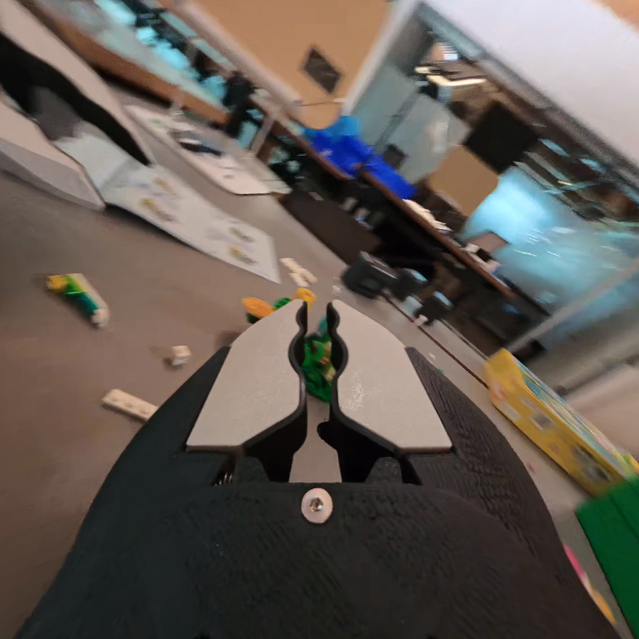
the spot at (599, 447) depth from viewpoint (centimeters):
46
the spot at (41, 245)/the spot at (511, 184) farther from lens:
spot at (511, 184)
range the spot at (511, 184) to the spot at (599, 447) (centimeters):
372
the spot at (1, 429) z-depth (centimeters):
11
